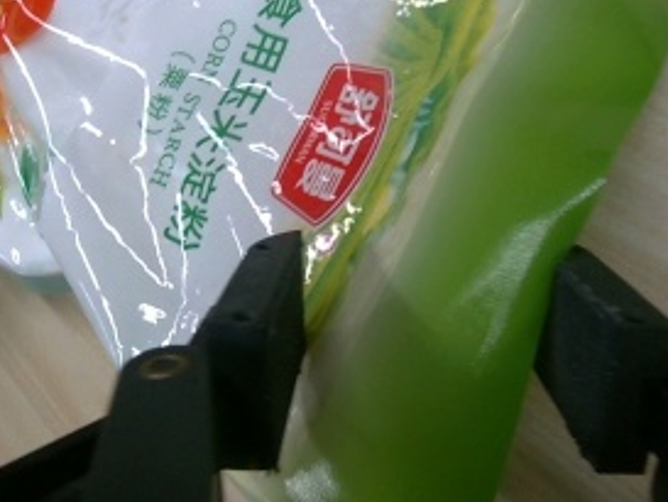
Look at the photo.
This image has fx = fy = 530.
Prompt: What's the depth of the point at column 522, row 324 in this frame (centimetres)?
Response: 8.2cm

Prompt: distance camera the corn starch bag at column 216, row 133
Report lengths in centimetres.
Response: 12.5cm

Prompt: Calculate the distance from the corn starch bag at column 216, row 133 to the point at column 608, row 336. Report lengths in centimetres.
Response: 9.3cm

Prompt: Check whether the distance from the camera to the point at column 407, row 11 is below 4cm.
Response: no

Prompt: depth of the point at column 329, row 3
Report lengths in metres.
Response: 0.121m

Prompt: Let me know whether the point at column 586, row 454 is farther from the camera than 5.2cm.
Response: yes

